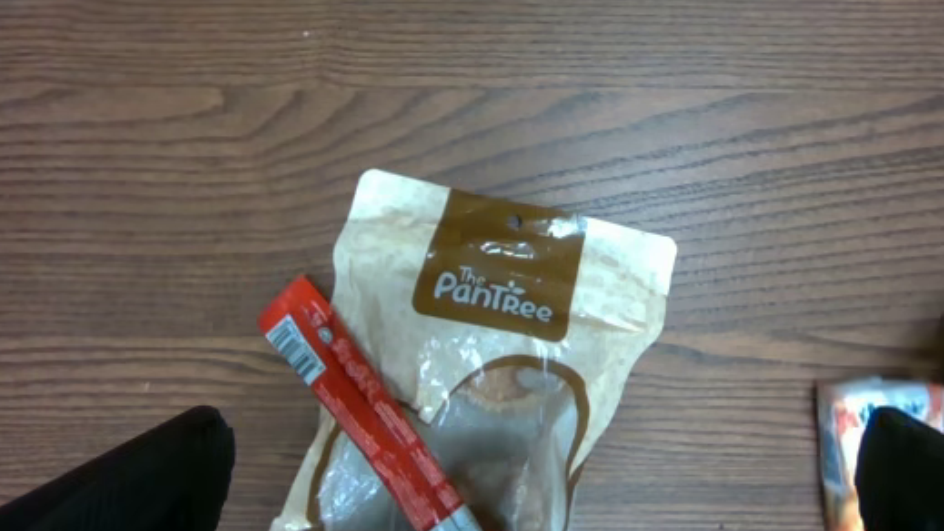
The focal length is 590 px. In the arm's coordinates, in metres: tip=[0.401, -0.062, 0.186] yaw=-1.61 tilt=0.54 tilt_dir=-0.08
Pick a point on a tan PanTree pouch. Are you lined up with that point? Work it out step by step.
Tan PanTree pouch: pixel (499, 300)
Where the gripper would land: (522, 342)
Error right in the picture ≈ -0.010 m
Error up in the picture ≈ 0.018 m
Picture right, in the arm's axes = (cos(yaw), sin(yaw)) = (cos(-1.61), sin(-1.61)) = (-0.039, -0.999)
Picture up, in the arm's axes = (-sin(yaw), cos(yaw)) = (0.999, -0.039)
Move = error right × picture right + error up × picture up = -0.010 × (-0.039, -0.999) + 0.018 × (0.999, -0.039) = (0.018, 0.009) m
Goal = tip + move = (0.401, -0.062) + (0.018, 0.009) = (0.419, -0.053) m
Distance to move = √(0.018² + 0.009²) = 0.02012 m
Lined up (within 0.02 m)? 0.02012 ≥ 0.02, so no
